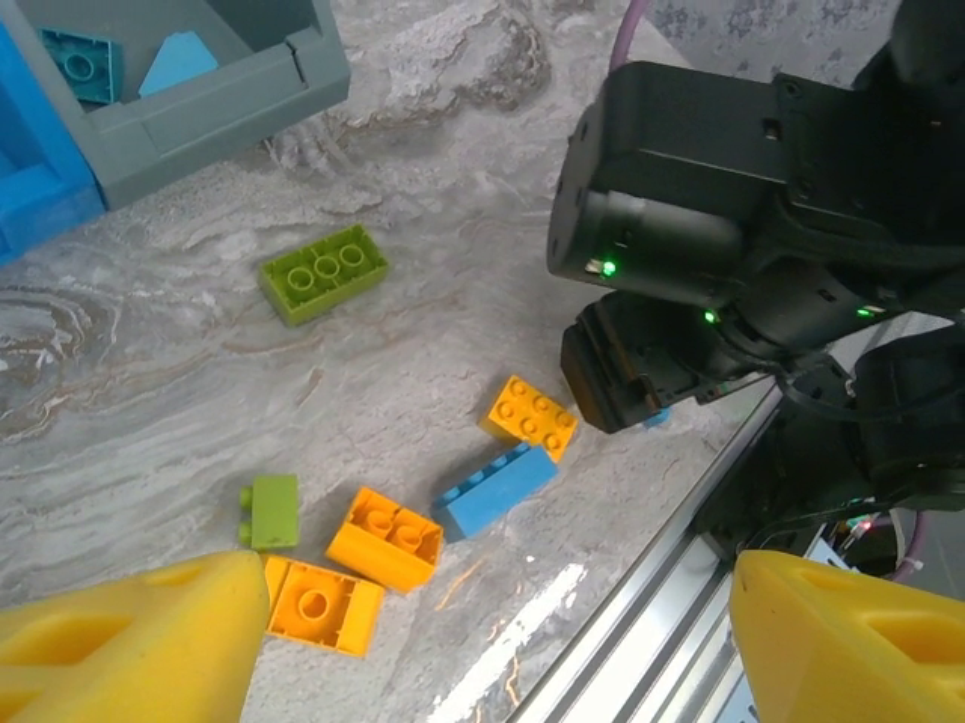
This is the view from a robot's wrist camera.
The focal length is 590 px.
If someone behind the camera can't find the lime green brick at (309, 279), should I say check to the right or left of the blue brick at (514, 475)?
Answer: left
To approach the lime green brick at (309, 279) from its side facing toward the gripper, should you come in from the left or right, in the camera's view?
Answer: right
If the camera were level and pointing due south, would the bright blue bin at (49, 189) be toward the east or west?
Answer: east
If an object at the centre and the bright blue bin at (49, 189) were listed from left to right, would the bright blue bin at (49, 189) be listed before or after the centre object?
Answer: before
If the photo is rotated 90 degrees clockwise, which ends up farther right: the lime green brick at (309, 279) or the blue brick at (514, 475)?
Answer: the lime green brick
